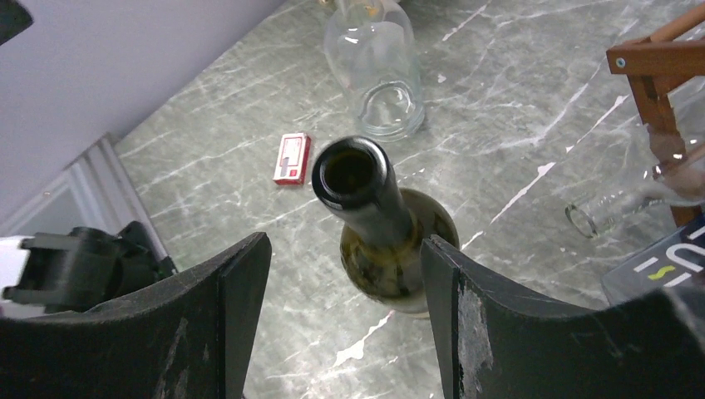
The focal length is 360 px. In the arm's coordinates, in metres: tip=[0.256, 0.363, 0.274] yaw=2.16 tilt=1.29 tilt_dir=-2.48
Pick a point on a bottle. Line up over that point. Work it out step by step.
Bottle: at (368, 43)
Where the gripper would land: (373, 271)
Error right in the picture: about -0.016 m
Error up in the picture: about 0.233 m
Picture right, in the arm's axes = (cos(yaw), sin(yaw)) = (cos(2.16), sin(2.16)) = (-0.556, 0.831)
Picture up, in the arm's axes = (-sin(yaw), cos(yaw)) = (-0.831, -0.556)
Move = error right * picture right + error up * picture up = -0.016 * (-0.556, 0.831) + 0.233 * (-0.831, -0.556) = (-0.185, -0.143) m
New position = tip + move = (0.256, 0.363) + (-0.185, -0.143) = (0.071, 0.220) m
Length of the move = sqrt((-0.185)^2 + (-0.143)^2) = 0.234 m
Lined up to begin with (within 0.02 m)? 0.234 >= 0.02, so no
